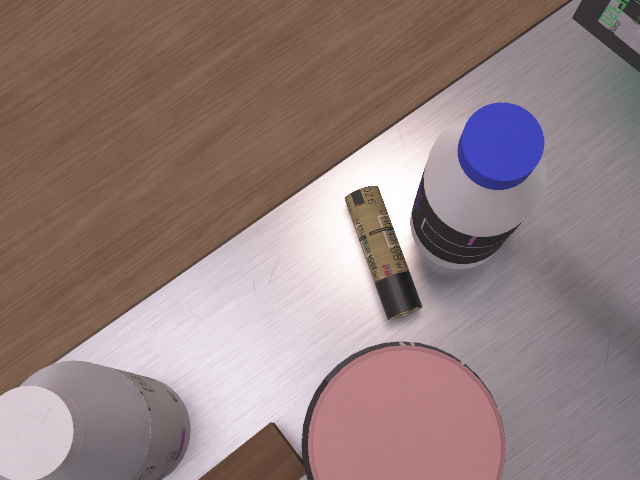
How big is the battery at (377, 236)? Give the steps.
Physical span ~ 6.6 cm
Opposite edges: (360, 189), (406, 316)
Apparent span = sqrt((406 - 360)**2 + (316 - 189)**2) = 135 px
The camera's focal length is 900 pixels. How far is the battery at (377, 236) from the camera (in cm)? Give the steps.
Distance = focal length * physical span / apparent span = 900 * 6.6 / 135 = 44.0 cm
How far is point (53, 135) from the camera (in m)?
1.317
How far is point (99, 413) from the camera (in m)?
0.315
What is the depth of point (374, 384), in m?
0.345
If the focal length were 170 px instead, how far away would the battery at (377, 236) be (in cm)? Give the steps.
Distance = focal length * physical span / apparent span = 170 * 6.6 / 135 = 8.3 cm
